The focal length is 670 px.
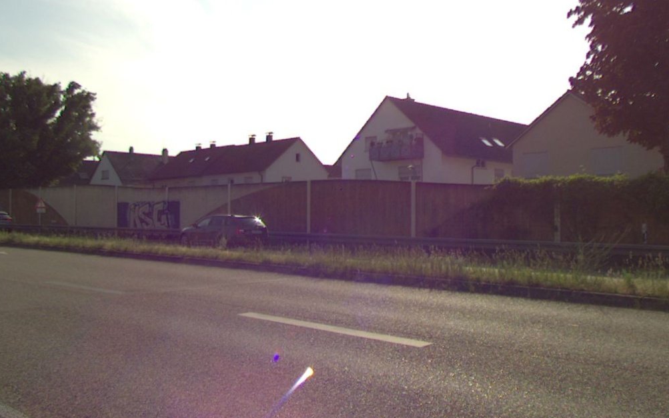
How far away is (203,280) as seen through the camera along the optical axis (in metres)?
12.2

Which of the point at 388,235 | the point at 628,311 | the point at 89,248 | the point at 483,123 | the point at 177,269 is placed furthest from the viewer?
the point at 483,123

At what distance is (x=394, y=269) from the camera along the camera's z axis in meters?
12.3

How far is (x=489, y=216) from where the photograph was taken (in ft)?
79.0

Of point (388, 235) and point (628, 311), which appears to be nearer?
point (628, 311)

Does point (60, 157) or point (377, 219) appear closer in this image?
point (377, 219)

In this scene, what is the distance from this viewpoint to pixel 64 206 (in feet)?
158

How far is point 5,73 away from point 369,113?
37490 mm

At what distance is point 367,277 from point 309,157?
2286 inches

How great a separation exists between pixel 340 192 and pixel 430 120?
2734 cm

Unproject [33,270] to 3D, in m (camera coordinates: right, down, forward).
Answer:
(-6.63, 1.31, 14.59)

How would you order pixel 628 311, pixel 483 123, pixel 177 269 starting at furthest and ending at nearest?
pixel 483 123 → pixel 177 269 → pixel 628 311

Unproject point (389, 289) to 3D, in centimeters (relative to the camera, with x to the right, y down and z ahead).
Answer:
(87, 125, 1074)

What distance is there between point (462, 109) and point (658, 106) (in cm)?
3986

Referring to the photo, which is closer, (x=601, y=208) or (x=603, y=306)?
(x=603, y=306)

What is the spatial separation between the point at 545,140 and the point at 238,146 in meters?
38.7

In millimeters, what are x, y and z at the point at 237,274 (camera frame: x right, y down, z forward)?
(-1923, 1255, 13122)

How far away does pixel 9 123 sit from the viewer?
202 ft

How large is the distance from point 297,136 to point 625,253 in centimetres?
5034

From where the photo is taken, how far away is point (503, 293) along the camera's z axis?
1016 cm

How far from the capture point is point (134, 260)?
55.4 ft

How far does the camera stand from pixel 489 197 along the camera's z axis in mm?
23958

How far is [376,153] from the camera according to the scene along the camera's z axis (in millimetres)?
53519
